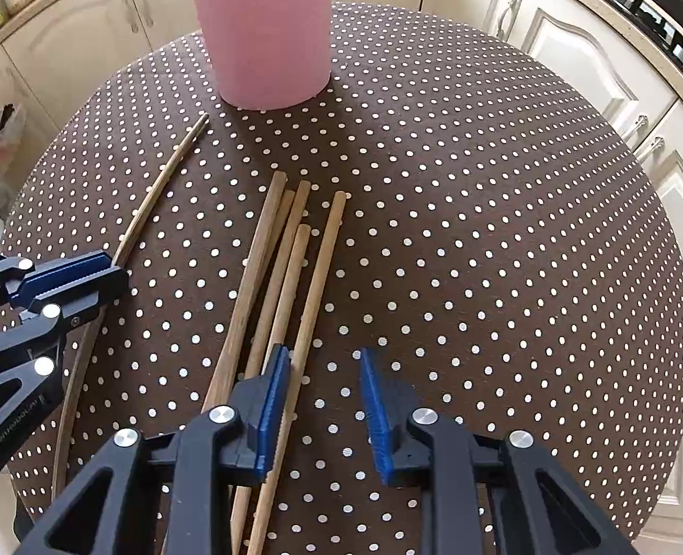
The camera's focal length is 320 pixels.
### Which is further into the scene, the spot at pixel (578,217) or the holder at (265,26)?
The spot at pixel (578,217).

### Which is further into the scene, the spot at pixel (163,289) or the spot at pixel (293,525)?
The spot at pixel (163,289).

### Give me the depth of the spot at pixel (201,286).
13.6 cm.

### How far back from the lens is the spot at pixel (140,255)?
14.1 cm.

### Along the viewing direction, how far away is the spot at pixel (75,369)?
11.6 cm.

